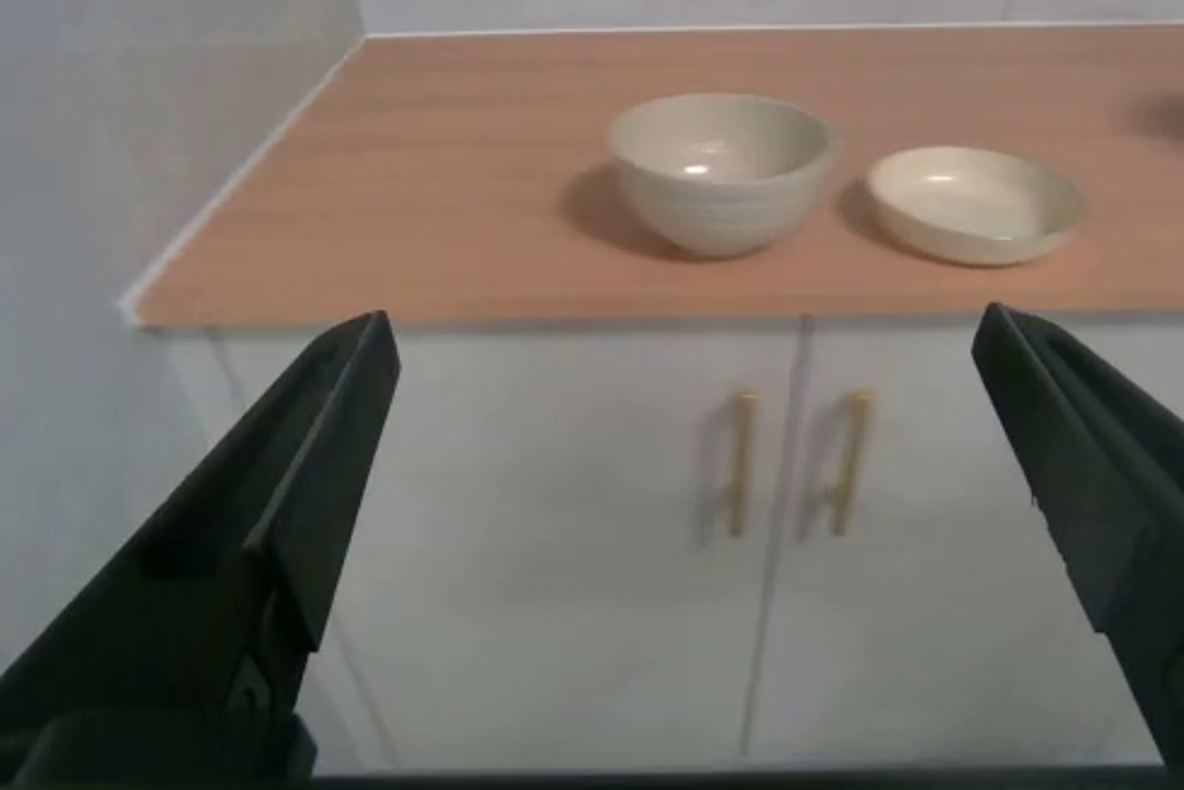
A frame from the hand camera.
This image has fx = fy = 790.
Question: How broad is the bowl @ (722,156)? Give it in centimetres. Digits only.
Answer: 12.2

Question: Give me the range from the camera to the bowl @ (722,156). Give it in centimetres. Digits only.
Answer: 56.2

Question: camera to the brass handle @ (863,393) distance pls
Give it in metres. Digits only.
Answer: 0.542

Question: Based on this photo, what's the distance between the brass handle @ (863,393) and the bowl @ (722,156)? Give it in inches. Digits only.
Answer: 7.6

